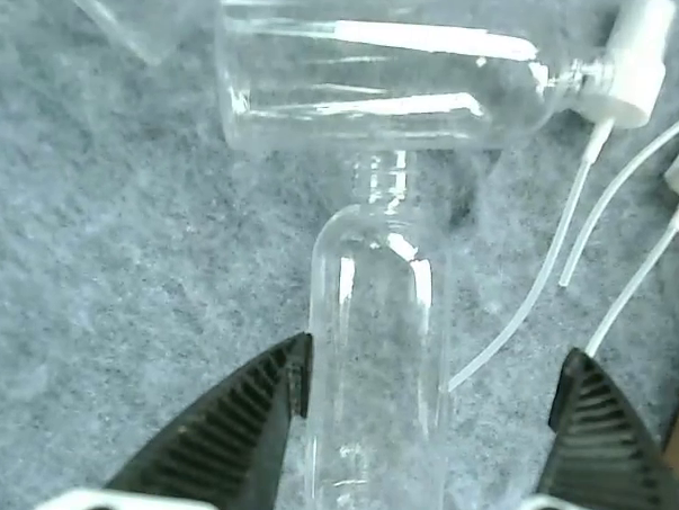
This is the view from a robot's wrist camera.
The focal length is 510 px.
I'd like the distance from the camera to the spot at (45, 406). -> roughly 16.1cm
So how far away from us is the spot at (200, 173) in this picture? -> roughly 16.0cm
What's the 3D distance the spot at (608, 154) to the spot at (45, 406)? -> roughly 20.6cm
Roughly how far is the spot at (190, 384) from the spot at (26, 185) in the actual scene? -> roughly 7.8cm
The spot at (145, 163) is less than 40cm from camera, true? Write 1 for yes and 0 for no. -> 1
